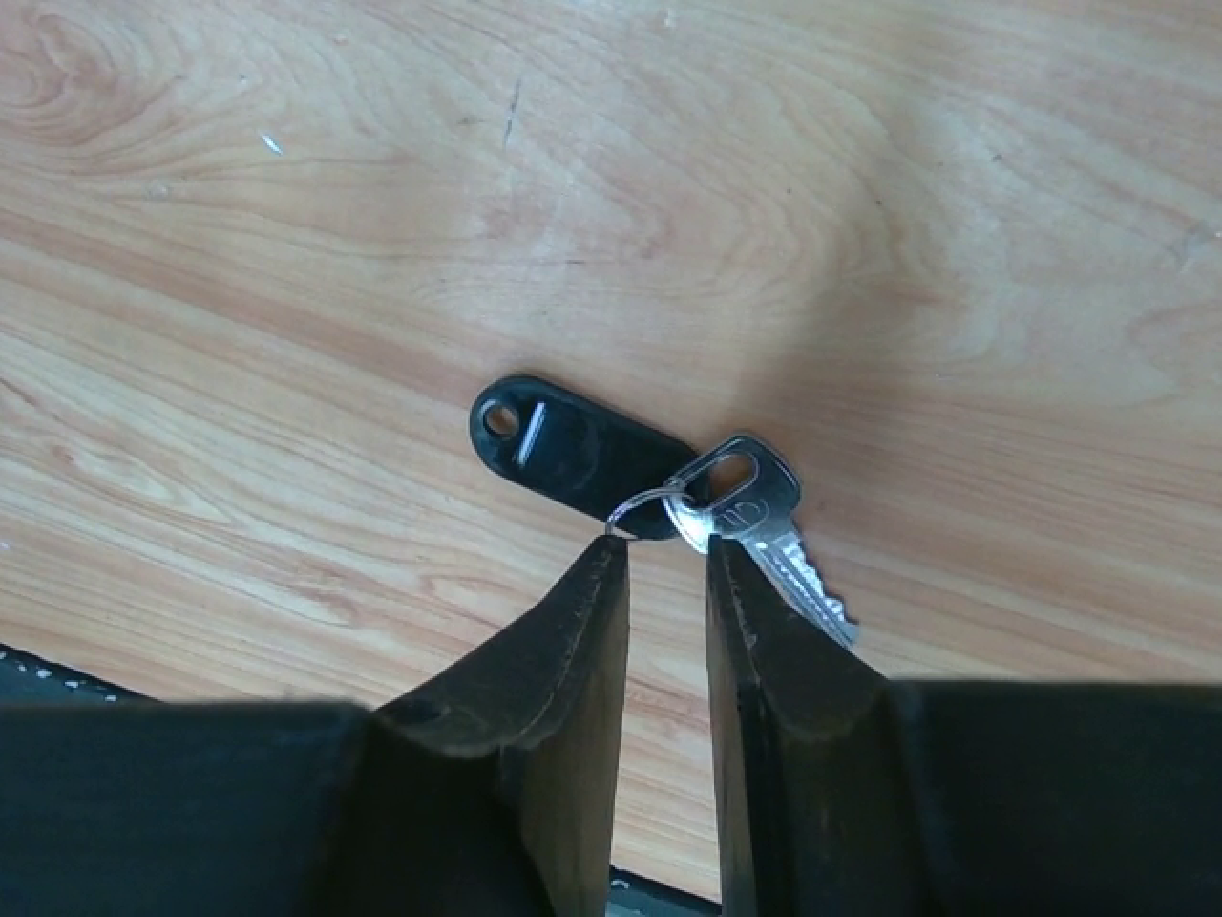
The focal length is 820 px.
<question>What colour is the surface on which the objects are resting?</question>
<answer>The surface is light brown.</answer>
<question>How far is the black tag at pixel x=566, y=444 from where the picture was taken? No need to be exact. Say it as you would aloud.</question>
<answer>Sixteen centimetres.</answer>
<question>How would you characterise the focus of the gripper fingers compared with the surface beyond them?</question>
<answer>Somewhat blurrier than the surface</answer>
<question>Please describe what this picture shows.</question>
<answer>A key attached by a metal ring to a dark plastic tag lies on a wood-grain surface, with the two dark fingers of a gripper in the foreground.</answer>
